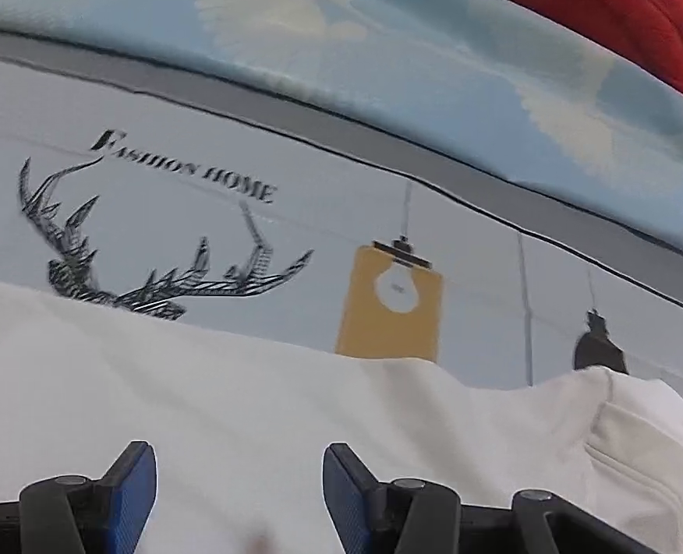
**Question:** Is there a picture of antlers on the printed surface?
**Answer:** Yes, dark antlers are printed on it.

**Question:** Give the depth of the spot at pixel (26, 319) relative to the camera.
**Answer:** 26.5 cm

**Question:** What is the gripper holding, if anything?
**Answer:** The gripper does not appear to be holding anything.

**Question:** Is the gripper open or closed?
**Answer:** The gripper is open.

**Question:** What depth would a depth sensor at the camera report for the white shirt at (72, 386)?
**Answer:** 25.3 cm

